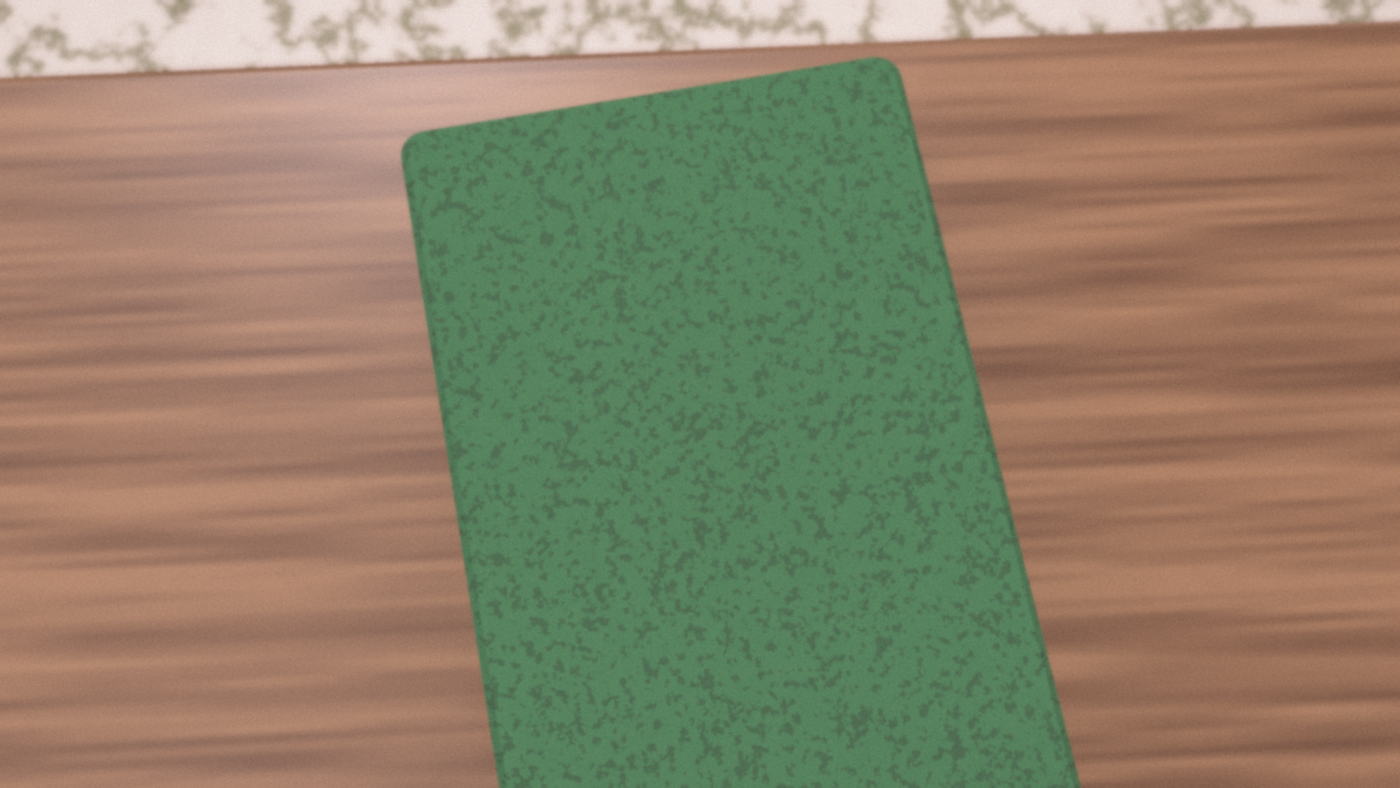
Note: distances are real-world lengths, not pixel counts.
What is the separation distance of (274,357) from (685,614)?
7.0cm

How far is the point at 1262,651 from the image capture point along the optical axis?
21.9 centimetres

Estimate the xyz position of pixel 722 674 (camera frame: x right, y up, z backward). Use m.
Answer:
(0.002, -0.031, -0.193)

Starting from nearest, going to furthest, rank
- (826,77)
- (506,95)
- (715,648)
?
(715,648)
(826,77)
(506,95)

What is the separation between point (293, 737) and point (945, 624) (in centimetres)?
8.1

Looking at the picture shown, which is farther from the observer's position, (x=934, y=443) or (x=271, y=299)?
(x=271, y=299)

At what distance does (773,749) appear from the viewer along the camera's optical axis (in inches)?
7.51

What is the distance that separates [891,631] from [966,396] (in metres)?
0.029

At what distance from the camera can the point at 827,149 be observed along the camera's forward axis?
21.2 centimetres

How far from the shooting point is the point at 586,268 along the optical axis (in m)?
0.207

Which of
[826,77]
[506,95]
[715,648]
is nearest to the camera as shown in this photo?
[715,648]

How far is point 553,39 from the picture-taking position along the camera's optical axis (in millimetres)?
1198

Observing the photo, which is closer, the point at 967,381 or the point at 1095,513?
the point at 967,381

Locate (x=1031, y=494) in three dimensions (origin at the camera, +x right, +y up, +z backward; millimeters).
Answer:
(43, -13, -225)

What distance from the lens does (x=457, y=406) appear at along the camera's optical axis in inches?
7.94

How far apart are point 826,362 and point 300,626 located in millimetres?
74

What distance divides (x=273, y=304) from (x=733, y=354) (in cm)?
6.6

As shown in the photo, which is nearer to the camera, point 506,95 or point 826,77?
point 826,77

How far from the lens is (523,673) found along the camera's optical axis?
193mm

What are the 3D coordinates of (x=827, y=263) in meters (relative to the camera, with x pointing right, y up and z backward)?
(0.015, 0.016, -0.208)

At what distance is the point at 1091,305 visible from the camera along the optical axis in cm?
23.3

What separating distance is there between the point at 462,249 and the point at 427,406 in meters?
0.028

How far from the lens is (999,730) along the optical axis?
0.192 m
